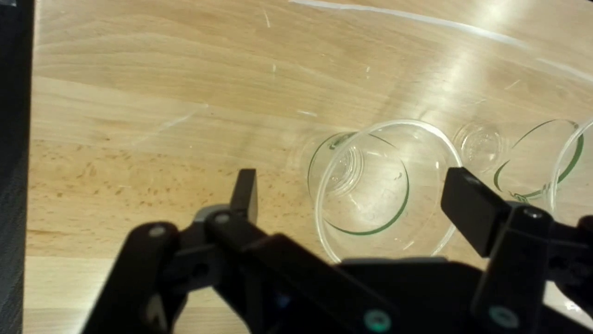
depth at the spot at (109, 16): 227 mm
the cup at (370, 204) to the spot at (517, 229) dist: 212 mm
the spot at (169, 94) z-depth: 247 mm
sensor-to-cup at (370, 204) distance: 314 mm
the spot at (57, 141) range from camera: 234 mm
spatial distance the spot at (109, 16) to the spot at (169, 94): 61 mm
sensor-to-spot at (517, 229) distance: 103 mm
larger camera distance the spot at (110, 73) or the spot at (425, 263): the spot at (110, 73)
